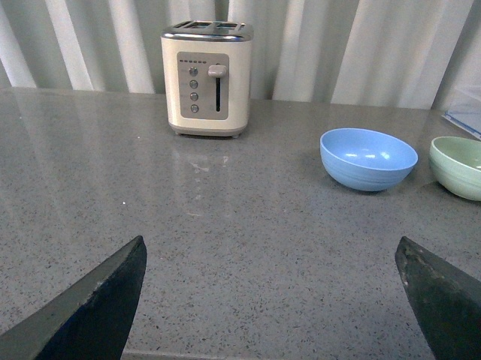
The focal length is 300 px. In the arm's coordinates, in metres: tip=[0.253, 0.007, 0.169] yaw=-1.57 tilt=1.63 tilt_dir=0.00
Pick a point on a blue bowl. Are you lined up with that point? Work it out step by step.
Blue bowl: at (368, 160)
Where the gripper would land if it went straight down: below the image
Gap right in the image ≈ 0.200 m
Gap up in the image ≈ 0.357 m
Image right, in the arm's axes = (cos(yaw), sin(yaw)) = (cos(-1.57), sin(-1.57)) = (0.001, -1.000)
Image up, in the arm's axes = (-sin(yaw), cos(yaw)) = (1.000, 0.001)
Move = gap right · image right + gap up · image up = 0.200 · (0.001, -1.000) + 0.357 · (1.000, 0.001) = (0.357, -0.200) m
Goal = tip + move = (0.253, 0.007) + (0.357, -0.200) = (0.610, -0.193) m
Length of the move = √(0.357² + (-0.200)²) = 0.409 m
Lined up (within 0.02 m)? 0.409 ≥ 0.02, so no
